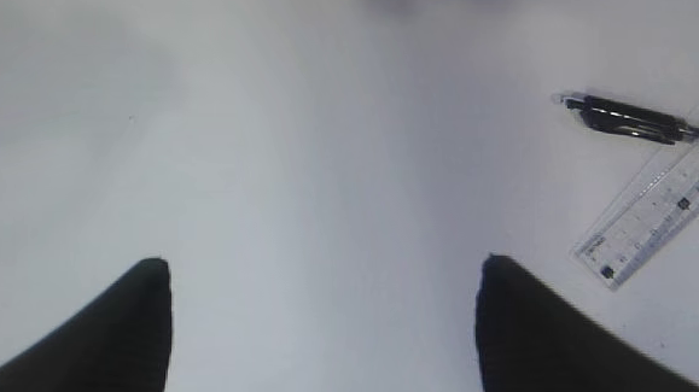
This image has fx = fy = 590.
**How much do the fingers need to go left or right to get in line with the ruler in centimeters? Use signs: + is left.**
-16.7

**Does the TCP fall short of the pen after 10 centimeters along its heading? (yes/no)**
yes

**What's the forward offset of the ruler from the fingertips along the tool axis in centimeters?**
16.9

**Should the end effector go left or right so it's aligned with the pen?**
right

